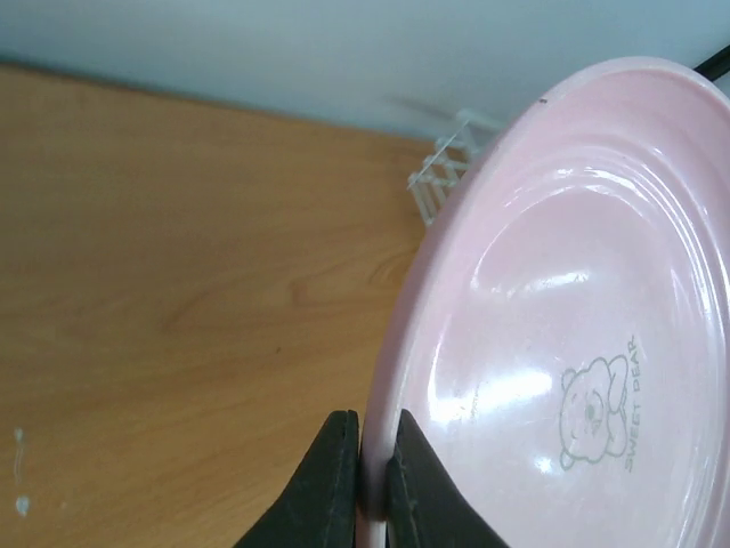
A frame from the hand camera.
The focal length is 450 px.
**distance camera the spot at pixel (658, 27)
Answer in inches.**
23.6

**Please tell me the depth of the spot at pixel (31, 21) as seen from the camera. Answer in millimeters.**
317

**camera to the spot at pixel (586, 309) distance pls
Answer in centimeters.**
13.4

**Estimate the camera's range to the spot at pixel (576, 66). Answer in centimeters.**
61.5

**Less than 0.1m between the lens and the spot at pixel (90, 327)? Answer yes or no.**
No

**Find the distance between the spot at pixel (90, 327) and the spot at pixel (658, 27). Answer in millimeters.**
753

